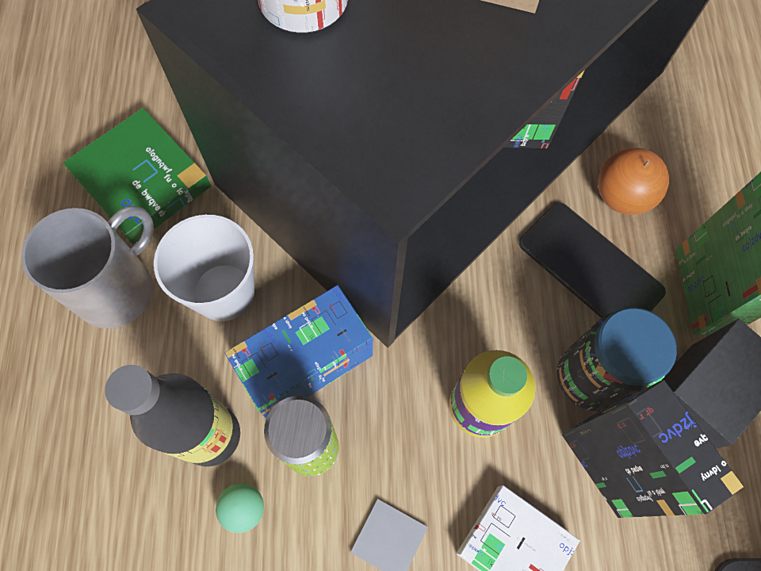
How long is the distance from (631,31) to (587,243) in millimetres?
271

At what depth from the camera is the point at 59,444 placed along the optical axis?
0.641m

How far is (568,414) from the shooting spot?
659 mm

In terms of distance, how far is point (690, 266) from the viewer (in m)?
0.690

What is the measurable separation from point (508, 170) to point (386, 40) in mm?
296

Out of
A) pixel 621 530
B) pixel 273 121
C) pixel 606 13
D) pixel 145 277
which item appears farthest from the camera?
pixel 145 277

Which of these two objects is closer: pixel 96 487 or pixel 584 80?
pixel 96 487

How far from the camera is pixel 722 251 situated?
24.70 inches

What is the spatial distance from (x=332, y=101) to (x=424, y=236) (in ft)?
0.888

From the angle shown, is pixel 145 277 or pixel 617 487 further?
pixel 145 277

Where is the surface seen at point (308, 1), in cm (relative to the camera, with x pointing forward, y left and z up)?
(45.2, 4.9, 19.3)

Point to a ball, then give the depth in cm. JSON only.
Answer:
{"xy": [239, 507], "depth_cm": 58.4}

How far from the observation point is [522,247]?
71.3 centimetres

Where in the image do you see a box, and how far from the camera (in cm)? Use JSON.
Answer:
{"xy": [720, 382], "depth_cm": 57.6}

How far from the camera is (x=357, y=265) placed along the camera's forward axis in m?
0.539

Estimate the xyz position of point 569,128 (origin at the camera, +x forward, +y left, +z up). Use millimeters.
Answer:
(761, -216, 180)

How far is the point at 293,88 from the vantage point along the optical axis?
468 millimetres

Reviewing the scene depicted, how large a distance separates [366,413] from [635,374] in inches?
10.01

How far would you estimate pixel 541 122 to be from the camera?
0.703 m
